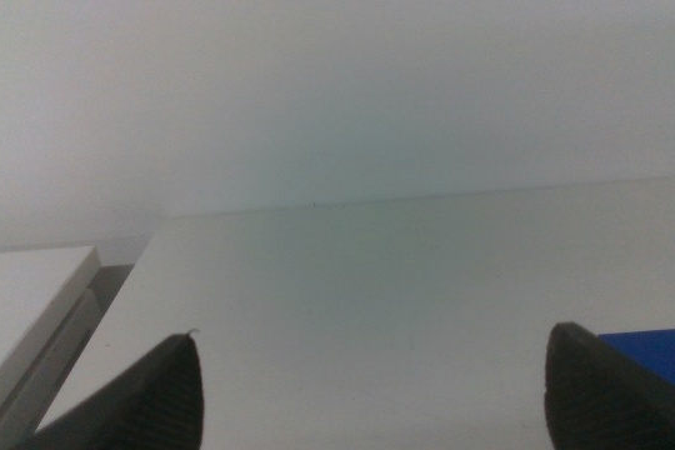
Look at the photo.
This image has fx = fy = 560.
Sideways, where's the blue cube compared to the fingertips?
right: 6.5 in
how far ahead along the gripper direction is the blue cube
6.4 in
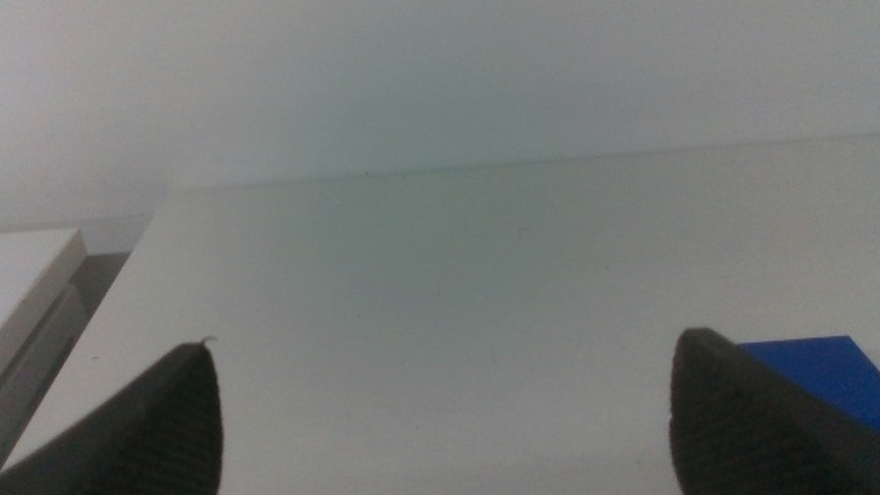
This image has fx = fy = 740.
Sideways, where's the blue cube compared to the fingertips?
right: 6.5 in
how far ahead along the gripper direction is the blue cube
6.4 in
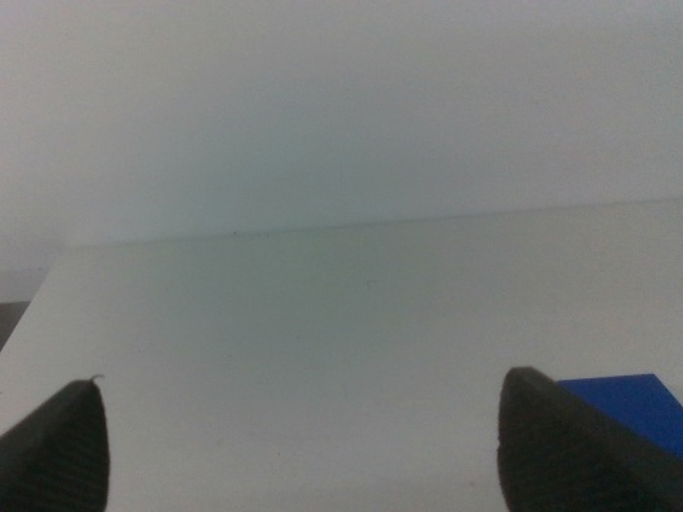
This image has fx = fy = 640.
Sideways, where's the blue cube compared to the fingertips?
right: 6.5 in
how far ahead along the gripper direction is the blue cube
6.4 in
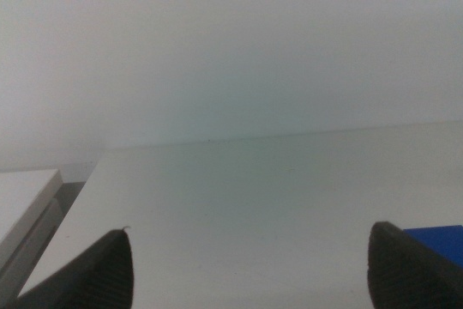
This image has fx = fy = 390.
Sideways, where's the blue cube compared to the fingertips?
right: 6.5 in
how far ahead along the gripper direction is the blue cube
6.4 in
